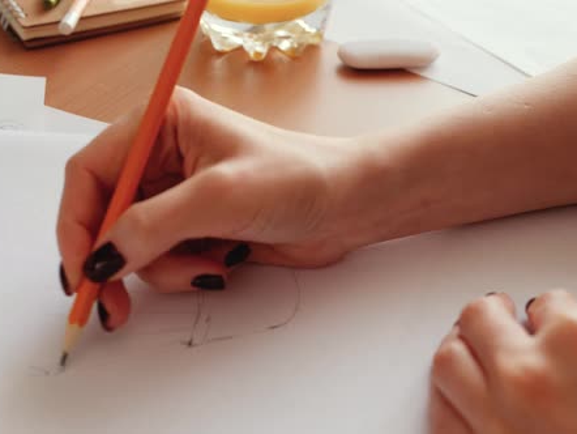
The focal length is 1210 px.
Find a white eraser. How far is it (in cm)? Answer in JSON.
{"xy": [388, 54], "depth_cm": 69.7}
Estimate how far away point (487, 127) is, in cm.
61.7
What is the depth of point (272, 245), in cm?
58.6
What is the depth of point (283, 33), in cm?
71.0
